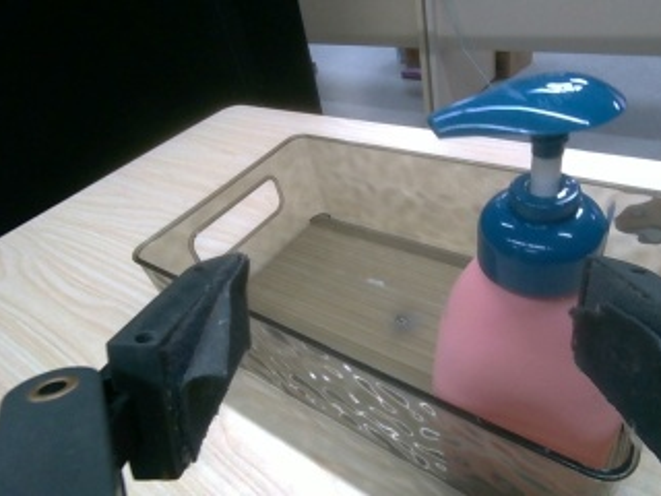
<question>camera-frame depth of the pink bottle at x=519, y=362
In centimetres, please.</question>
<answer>The distance between the lens and the pink bottle at x=519, y=362 is 13.7 centimetres.</answer>
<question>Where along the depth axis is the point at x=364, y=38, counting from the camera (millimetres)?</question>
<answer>Along the camera's viewing axis, the point at x=364, y=38 is 1695 millimetres out.</answer>
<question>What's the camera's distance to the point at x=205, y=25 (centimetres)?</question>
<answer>Seen from the camera, the point at x=205, y=25 lies at a depth of 126.9 centimetres.</answer>
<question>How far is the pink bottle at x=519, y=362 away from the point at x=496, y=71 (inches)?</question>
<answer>Straight-line distance, the pink bottle at x=519, y=362 to the point at x=496, y=71: 79.9 inches.</answer>
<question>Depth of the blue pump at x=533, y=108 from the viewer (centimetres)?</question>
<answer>The z-distance from the camera to the blue pump at x=533, y=108 is 10.5 centimetres.</answer>
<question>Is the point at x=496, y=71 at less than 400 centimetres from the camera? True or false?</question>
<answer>true</answer>
